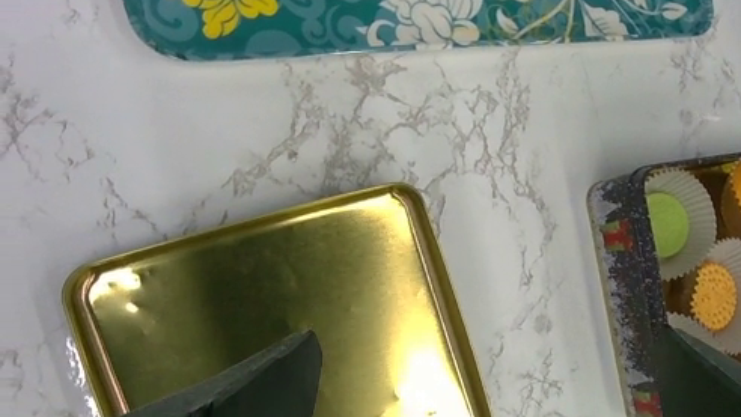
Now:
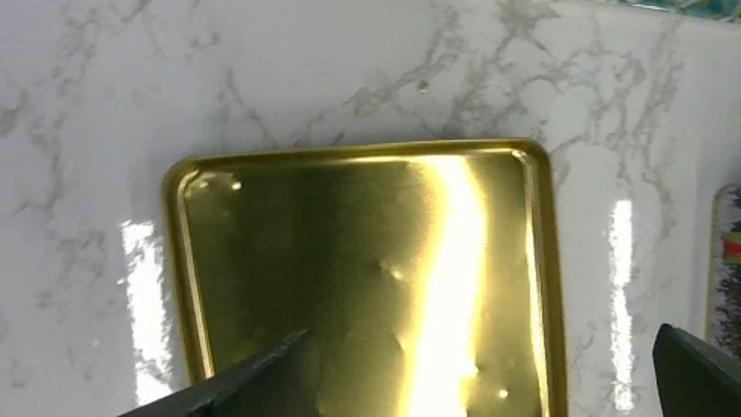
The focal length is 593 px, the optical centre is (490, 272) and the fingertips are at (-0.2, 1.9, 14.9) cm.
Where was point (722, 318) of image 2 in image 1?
[617, 301]
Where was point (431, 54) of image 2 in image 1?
[294, 127]
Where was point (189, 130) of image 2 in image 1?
[80, 240]
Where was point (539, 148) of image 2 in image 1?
[410, 188]
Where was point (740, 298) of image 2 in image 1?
[626, 281]
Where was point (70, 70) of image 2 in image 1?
out of view
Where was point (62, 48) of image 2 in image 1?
out of view
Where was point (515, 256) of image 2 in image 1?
[411, 288]
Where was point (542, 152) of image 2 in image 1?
[414, 191]
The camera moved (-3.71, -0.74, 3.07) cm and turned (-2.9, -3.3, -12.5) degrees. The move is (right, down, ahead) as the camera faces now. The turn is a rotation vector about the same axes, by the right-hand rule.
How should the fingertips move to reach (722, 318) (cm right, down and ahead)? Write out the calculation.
Match in image 1: (617, 301)
Lens distortion: small
Without the rotation = (617, 301) rotated by (2.9, 3.3, 12.5) degrees = (646, 302)
Shift in x = 646 - 722 = -76 px
Pixels from centre = 646 - 490 = 156 px
Depth = (focal length * move right - pixels from centre * move ahead) / shift = (593 * (-3.71) - 156 * 3.07) / (-76) = (-2200.03 - 478.92) / (-76) = -2678.95 / (-76) = 35.2 cm
Right of the camera = (x - centre x) * depth / focal length = (722 - 490) * 35.2 / 593 = 13.8 cm
Down from the camera = (y - centre y) * depth / focal length = (318 - 272) * 35.2 / 593 = 2.7 cm
From the fingertips = (right, down, depth) - fingertips = (13.8, 2.7, 35.2) - (-0.2, 1.9, 14.9) = (14.0, 0.8, 20.3) cm
Between the fingers? no
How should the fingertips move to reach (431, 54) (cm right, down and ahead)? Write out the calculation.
Match in image 1: (294, 127)
Lens distortion: small
Without the rotation = (294, 127) rotated by (2.9, 3.3, 12.5) degrees = (367, 62)
Shift in x = 367 - 431 = -64 px
Pixels from centre = 367 - 490 = -123 px
Depth = (focal length * move right - pixels from centre * move ahead) / shift = (593 * (-3.71) - (-123) * 3.07) / (-64) = (-2200.03 - (-377.61)) / (-64) = -1822.42 / (-64) = 28.5 cm
Right of the camera = (x - centre x) * depth / focal length = (431 - 490) * 28.5 / 593 = -2.8 cm
Down from the camera = (y - centre y) * depth / focal length = (54 - 272) * 28.5 / 593 = -10.5 cm
From the fingertips = (right, down, depth) - fingertips = (-2.8, -10.5, 28.5) - (-0.2, 1.9, 14.9) = (-2.6, -12.4, 13.6) cm
Between the fingers? no
